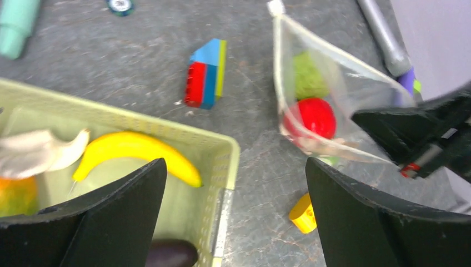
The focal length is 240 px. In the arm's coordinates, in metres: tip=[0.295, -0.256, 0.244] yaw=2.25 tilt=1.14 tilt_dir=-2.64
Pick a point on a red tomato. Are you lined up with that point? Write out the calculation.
Red tomato: pixel (316, 111)
Spot straight below the gripper: (186, 177)
Offset right in the picture ≈ 0.171 m
Offset up in the picture ≈ 0.092 m
Picture right, in the arm's axes = (cos(yaw), sin(yaw)) = (cos(2.25), sin(2.25)) = (-0.628, 0.778)
Picture up, in the arm's axes = (-sin(yaw), cos(yaw)) = (-0.778, -0.628)
Move = offset right · picture right + offset up · picture up = 0.171 · (-0.628, 0.778) + 0.092 · (-0.778, -0.628) = (-0.179, 0.075) m
Target = tip + move = (0.295, -0.256) + (-0.179, 0.075) = (0.116, -0.181) m
Distance to move = √((-0.179)² + 0.075²) = 0.194 m
Lined up (within 0.02 m)? 0.194 ≥ 0.02, so no
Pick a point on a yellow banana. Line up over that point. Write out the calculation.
Yellow banana: pixel (123, 144)
Spot straight below the gripper: (186, 177)
Offset right in the picture ≈ -0.083 m
Offset up in the picture ≈ 0.041 m
Picture right, in the arm's axes = (cos(yaw), sin(yaw)) = (cos(2.25), sin(2.25)) = (-0.628, 0.778)
Picture up, in the arm's axes = (-sin(yaw), cos(yaw)) = (-0.778, -0.628)
Move = offset right · picture right + offset up · picture up = -0.083 · (-0.628, 0.778) + 0.041 · (-0.778, -0.628) = (0.020, -0.090) m
Target = tip + move = (0.295, -0.256) + (0.020, -0.090) = (0.315, -0.346) m
Distance to move = √(0.020² + (-0.090)²) = 0.092 m
Lined up before moving (within 0.02 m)? 0.092 ≥ 0.02, so no
